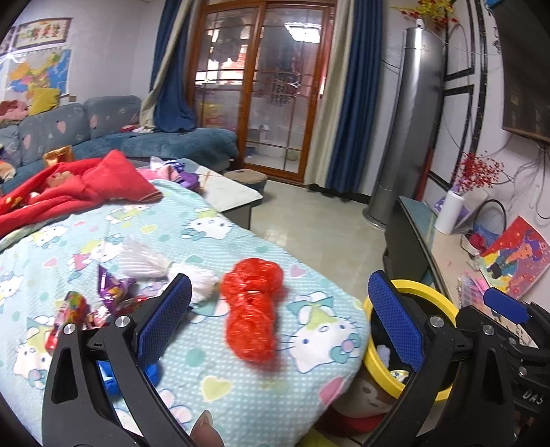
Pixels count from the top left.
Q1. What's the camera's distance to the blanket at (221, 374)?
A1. I'd estimate 0.6 feet.

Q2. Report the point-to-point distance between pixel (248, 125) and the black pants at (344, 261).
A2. I can't tell, because I don't see any black pants.

